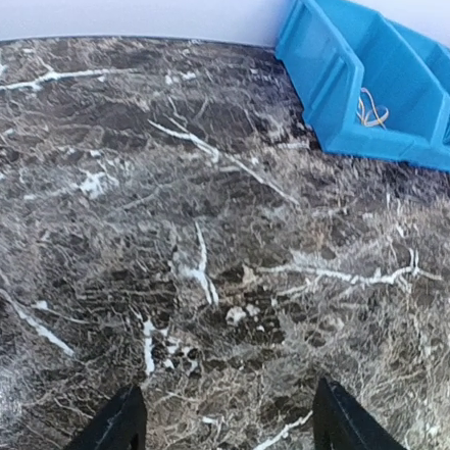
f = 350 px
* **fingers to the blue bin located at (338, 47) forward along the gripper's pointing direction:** 0.30 meters
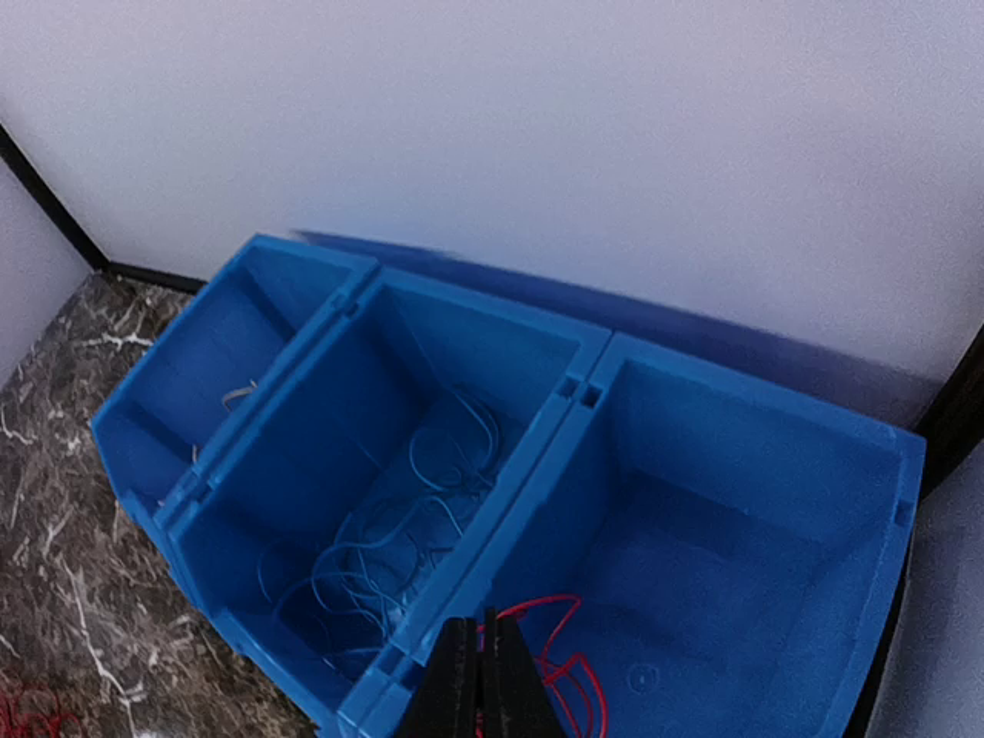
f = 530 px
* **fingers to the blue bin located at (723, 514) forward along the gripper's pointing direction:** 0.15 meters
